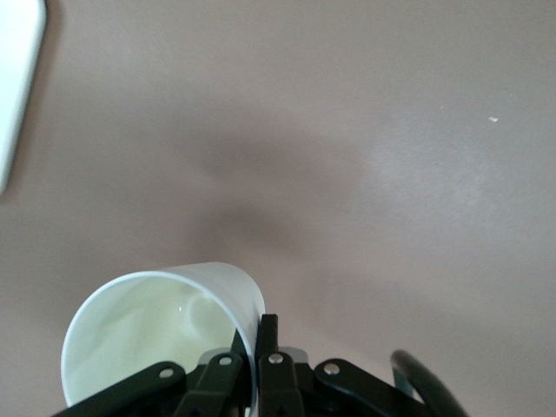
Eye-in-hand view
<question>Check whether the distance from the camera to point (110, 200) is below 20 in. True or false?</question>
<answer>True</answer>
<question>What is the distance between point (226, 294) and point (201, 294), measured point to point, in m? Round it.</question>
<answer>They're about 0.07 m apart.</answer>
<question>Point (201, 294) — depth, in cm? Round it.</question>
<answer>Maybe 20 cm.</answer>
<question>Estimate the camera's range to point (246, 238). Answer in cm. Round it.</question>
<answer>Point (246, 238) sits about 30 cm away.</answer>
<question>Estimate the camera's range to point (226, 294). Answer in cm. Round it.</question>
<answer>Maybe 14 cm.</answer>
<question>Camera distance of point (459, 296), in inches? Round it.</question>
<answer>The depth is 11 in.</answer>
